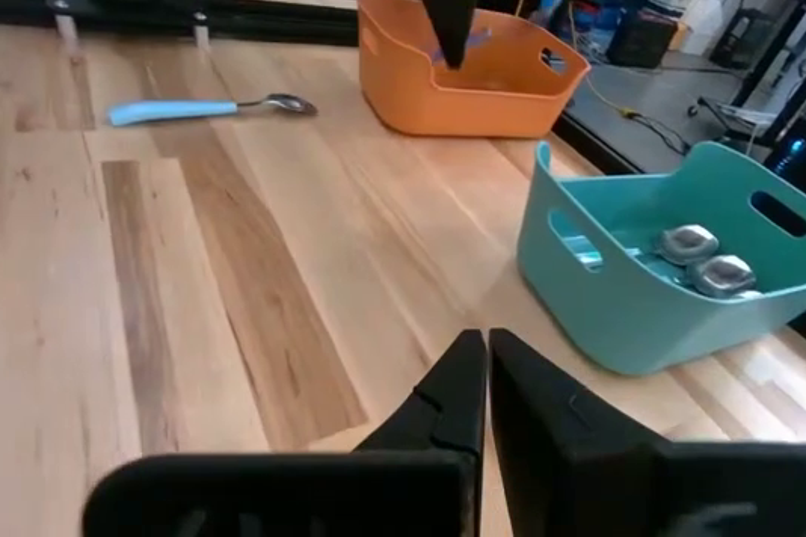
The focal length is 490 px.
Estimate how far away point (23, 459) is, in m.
0.176
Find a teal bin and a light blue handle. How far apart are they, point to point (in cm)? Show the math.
Teal bin: pixel (637, 320), depth ≈ 24.4 cm
Light blue handle: pixel (154, 109), depth ≈ 35.1 cm
Offset in the image plane ≈ 33.6 cm
Depth offset = 35.1 - 24.4 = 10.7 cm
Total distance = sqrt(offset in the image plane^2 + depth offset^2) = sqrt(33.6^2 + 10.7^2) = 35.3 cm
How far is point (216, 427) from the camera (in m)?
0.202
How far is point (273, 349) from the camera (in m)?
0.237
